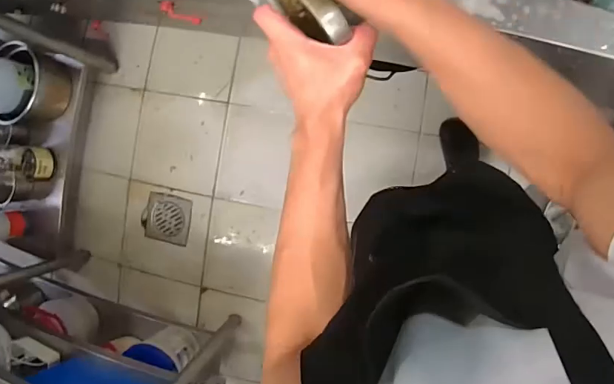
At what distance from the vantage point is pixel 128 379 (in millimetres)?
946

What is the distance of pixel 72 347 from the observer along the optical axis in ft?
3.440

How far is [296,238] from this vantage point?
0.425 metres

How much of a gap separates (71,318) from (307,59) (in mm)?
1305

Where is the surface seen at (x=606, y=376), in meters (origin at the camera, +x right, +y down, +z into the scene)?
(0.133, 0.090, 0.165)

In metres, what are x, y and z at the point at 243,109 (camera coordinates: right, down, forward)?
(-0.204, -0.262, 1.452)

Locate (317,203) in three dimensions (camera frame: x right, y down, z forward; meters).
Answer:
(0.010, 0.011, 0.422)

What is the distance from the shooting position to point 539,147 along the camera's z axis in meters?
0.301

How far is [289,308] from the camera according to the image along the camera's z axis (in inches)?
16.06

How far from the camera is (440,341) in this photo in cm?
29.2

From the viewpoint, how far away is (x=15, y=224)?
1.266m

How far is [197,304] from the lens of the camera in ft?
4.984

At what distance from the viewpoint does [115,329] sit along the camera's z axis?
52.03 inches
